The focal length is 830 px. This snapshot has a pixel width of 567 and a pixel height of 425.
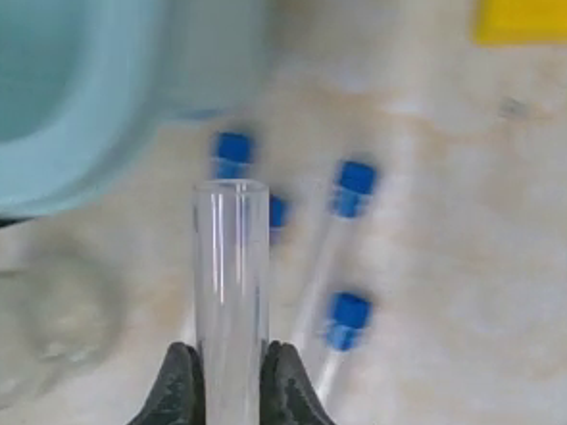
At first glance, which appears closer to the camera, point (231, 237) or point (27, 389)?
point (231, 237)

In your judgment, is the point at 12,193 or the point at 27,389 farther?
the point at 27,389

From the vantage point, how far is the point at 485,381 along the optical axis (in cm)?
27.0

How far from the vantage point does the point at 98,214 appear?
0.992 feet

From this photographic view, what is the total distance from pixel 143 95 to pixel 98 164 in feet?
0.05

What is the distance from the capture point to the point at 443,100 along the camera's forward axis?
0.27m

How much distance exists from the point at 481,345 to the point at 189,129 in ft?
0.40

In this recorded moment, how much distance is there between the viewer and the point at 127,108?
0.14m

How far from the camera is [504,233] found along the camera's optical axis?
0.27 m

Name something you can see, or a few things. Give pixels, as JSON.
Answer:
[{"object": "thin clear test tube", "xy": [231, 260]}]

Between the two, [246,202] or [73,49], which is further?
[73,49]

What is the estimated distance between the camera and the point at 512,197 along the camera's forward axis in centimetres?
26.4

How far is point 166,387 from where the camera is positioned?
0.12 metres

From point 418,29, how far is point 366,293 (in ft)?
0.28

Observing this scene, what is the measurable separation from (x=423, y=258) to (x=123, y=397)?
0.401ft

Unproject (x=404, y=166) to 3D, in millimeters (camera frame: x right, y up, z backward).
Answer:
(39, 15, -272)

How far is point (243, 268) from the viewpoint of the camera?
0.13 meters

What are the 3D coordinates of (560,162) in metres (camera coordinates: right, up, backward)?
(0.085, 0.015, -0.259)
